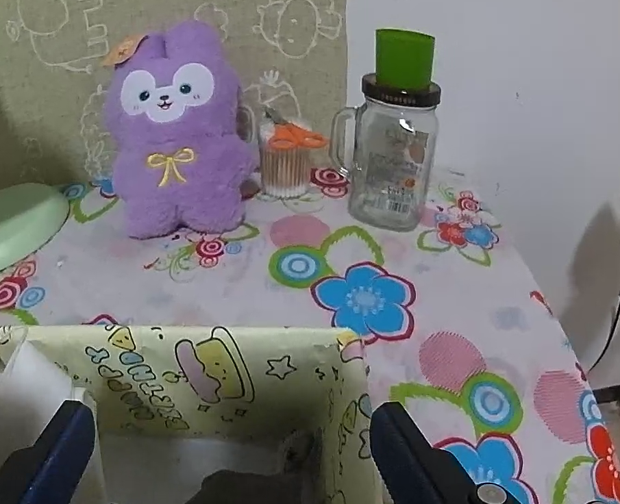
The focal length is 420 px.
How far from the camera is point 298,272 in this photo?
358mm

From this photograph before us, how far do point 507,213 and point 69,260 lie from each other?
57.6cm

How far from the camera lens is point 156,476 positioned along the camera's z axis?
0.194 metres

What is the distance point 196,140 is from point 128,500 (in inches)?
11.68

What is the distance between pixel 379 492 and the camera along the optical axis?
0.400 ft

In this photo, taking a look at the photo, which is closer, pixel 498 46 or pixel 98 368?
pixel 98 368

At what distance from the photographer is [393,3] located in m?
0.404

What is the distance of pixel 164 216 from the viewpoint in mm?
373

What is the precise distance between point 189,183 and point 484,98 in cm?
37.5

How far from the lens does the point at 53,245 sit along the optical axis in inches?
14.99

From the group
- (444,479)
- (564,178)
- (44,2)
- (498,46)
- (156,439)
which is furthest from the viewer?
(564,178)

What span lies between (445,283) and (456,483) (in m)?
0.290

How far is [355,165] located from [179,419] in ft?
0.920

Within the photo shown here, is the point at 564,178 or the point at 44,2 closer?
the point at 44,2

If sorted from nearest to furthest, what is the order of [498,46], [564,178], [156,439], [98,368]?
[98,368]
[156,439]
[498,46]
[564,178]

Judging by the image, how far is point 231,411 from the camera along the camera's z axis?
7.76 inches

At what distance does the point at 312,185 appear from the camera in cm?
47.9

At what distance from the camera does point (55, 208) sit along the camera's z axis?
1.350ft

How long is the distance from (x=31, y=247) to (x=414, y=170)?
38.6 centimetres

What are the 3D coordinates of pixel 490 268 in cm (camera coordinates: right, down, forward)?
(17.2, 1.1, 37.5)

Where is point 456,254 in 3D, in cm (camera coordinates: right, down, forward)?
(14.1, 0.0, 38.7)

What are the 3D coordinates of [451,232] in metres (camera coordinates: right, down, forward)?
(0.146, -0.022, 0.416)

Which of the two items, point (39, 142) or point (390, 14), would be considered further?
point (39, 142)
